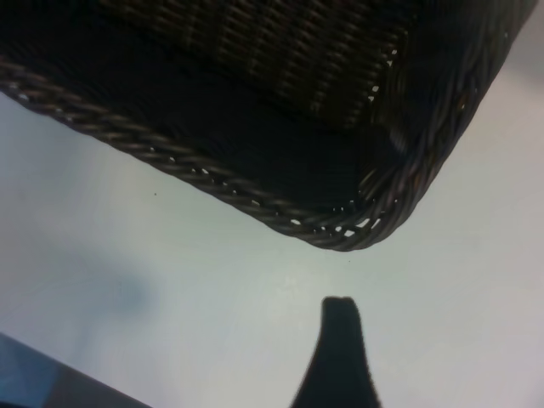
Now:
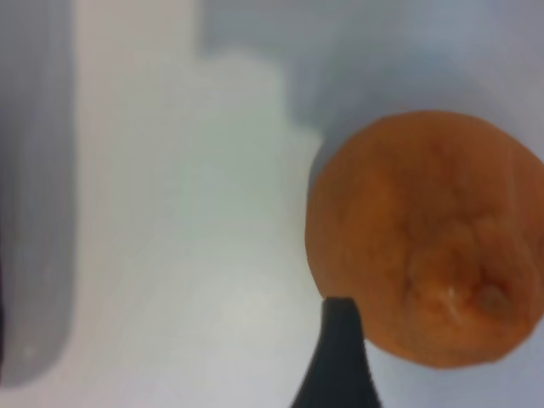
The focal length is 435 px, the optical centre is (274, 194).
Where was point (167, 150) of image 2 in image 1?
out of view
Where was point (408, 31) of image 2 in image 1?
out of view
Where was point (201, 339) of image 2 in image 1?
[487, 170]
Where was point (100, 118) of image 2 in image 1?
out of view
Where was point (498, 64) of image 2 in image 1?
out of view
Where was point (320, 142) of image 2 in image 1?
out of view
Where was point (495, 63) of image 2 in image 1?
out of view
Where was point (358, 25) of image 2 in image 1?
out of view
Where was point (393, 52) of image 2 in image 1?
out of view
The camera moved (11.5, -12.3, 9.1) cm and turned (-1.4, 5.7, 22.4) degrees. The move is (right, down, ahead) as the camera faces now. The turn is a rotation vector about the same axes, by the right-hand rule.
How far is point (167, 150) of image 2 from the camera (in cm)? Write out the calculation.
Same point in image 1: out of view, so can't triangulate
Depth by eye ≈ 16.3 cm
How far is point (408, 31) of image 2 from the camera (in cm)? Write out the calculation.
Same point in image 1: out of view, so can't triangulate
Depth by eye ≈ 15.4 cm
